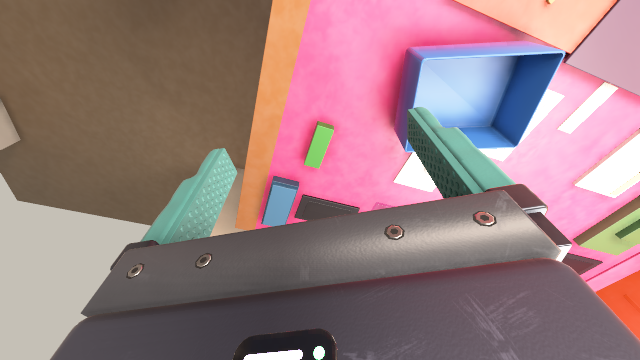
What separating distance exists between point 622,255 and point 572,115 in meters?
0.94

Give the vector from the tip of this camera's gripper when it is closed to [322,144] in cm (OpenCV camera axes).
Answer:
(1.0, -8.0, 55.4)

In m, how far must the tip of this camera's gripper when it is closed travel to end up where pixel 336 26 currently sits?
0.52

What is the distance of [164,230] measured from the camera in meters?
0.10

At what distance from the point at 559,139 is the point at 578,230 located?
1.755 ft

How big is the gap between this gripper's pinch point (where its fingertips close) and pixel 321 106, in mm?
545

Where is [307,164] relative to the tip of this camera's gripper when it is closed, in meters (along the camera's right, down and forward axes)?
(-0.036, -0.025, 0.597)

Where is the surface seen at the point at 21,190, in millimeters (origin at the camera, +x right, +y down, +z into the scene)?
(-2290, 81, 1868)

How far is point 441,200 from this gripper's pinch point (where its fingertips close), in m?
0.10

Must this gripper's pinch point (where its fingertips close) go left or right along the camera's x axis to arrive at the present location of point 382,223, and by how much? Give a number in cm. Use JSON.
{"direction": "right", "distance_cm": 1.9}

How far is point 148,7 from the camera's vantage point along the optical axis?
116.3 cm

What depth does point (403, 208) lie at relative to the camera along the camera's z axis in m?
0.07

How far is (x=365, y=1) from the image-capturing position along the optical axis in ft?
1.72

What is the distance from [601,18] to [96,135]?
91.25 inches

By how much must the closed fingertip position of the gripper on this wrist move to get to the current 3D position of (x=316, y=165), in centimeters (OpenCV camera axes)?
(-0.8, -2.2, 60.0)

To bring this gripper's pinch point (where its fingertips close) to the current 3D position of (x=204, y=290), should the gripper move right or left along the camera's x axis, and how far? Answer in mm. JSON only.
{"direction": "left", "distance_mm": 25}

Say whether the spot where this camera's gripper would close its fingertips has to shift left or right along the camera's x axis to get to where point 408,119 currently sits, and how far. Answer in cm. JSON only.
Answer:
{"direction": "right", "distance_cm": 5.2}

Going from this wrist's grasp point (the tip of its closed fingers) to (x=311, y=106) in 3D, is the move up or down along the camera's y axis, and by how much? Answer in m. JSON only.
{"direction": "up", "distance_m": 0.178}

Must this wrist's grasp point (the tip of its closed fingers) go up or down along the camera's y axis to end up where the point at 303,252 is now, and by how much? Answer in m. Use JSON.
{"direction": "down", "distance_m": 0.041}

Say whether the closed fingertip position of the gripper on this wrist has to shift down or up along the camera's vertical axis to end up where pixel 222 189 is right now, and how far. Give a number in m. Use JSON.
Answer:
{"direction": "down", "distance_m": 0.028}
